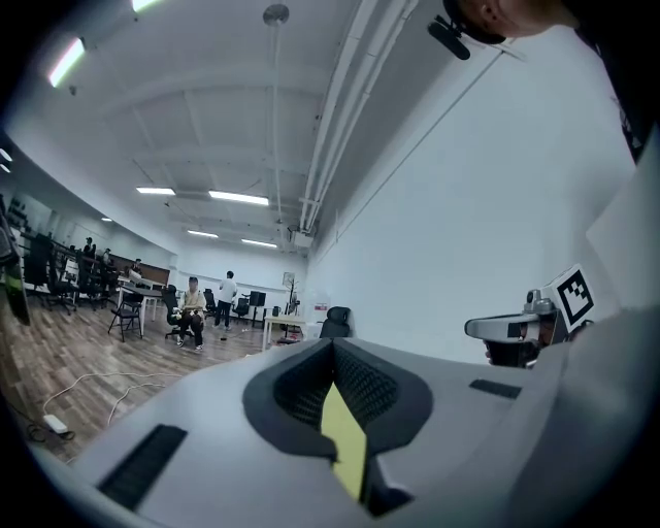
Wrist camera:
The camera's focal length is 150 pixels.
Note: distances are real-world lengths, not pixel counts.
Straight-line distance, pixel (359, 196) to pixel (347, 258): 2.5 feet.
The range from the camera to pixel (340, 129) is 4.0 feet.
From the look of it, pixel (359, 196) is 5.7 feet from the camera.
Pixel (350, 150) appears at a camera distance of 7.9 feet.
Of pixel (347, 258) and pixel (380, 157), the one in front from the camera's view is pixel (380, 157).
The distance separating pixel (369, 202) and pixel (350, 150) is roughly 5.7 feet.
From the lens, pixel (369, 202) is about 4.7 feet away.
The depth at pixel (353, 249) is 5.5 feet.
